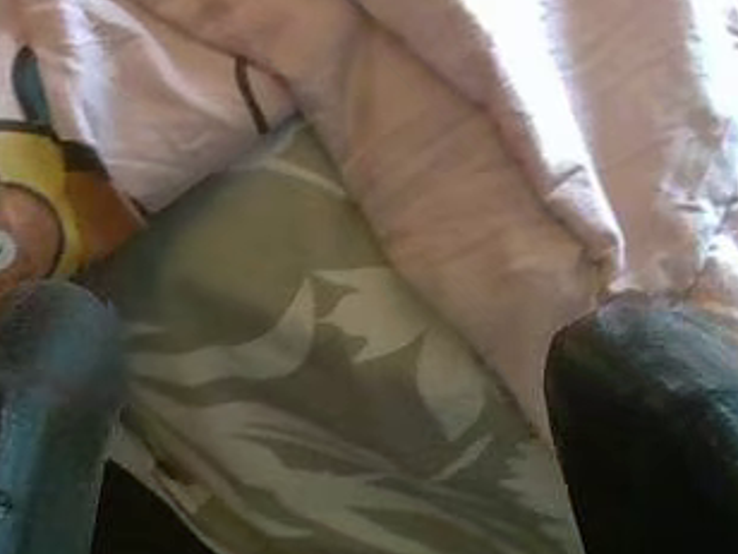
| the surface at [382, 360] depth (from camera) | 36.1 centimeters |
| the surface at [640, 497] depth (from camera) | 8.4 centimeters |
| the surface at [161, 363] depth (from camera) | 40.2 centimeters |
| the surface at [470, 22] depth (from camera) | 32.8 centimeters |
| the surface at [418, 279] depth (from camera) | 34.8 centimeters |
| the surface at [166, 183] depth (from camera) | 34.3 centimeters |
